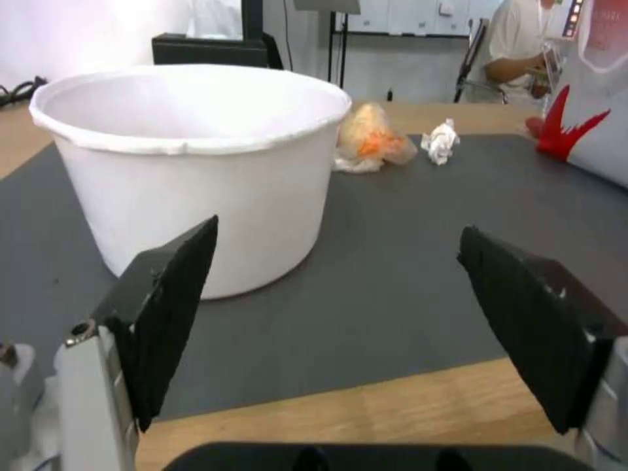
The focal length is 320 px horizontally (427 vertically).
Seen from the camera, the point at (483, 169) lies further off than the point at (95, 353) by about 382 millimeters.
Seen from the camera, the point at (481, 97) lies further off than the point at (543, 139) by about 1499 millimeters.
Seen from the camera, the point at (303, 61) lies further off than the point at (352, 273) by about 2596 millimeters.
The point at (289, 292) lies at roughly 236 millimeters from the camera.
Between the point at (289, 292) and the point at (543, 139), the distance is 529 millimeters.
The real-world distance between the point at (303, 61) and the point at (352, 273) is approximately 2866 millimeters.
